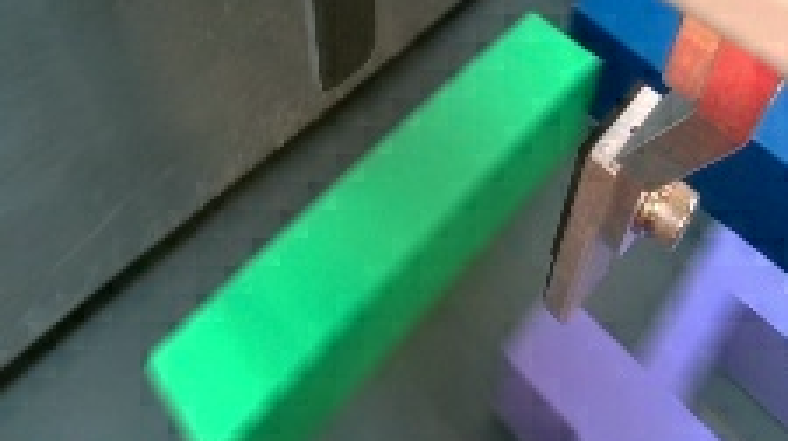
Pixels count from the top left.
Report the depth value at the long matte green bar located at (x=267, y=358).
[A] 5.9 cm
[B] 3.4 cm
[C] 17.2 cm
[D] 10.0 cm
C
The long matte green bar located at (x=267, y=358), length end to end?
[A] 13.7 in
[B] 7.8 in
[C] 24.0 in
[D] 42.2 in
B
